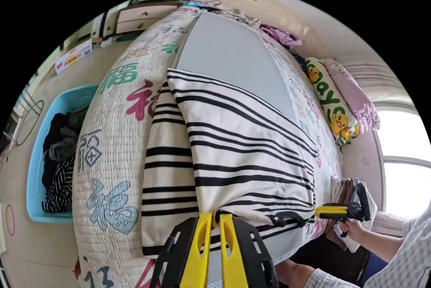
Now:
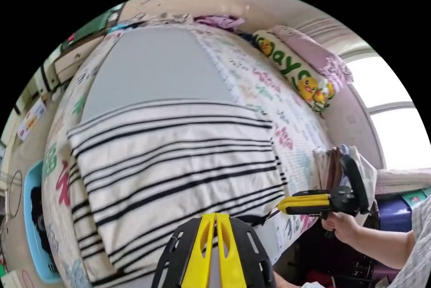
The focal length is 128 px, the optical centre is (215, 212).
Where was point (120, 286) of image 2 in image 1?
hidden
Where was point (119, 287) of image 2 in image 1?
hidden
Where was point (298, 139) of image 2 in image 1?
[324, 162]
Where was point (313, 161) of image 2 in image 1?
[329, 184]
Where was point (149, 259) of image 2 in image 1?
hidden
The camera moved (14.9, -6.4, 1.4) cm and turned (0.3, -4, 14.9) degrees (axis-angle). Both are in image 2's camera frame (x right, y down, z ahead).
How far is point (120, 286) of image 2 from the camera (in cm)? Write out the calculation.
In image 1: hidden, so can't triangulate
Depth by eye: about 15.5 cm
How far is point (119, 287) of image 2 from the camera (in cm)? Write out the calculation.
In image 1: hidden, so can't triangulate
Depth by eye: about 15.4 cm
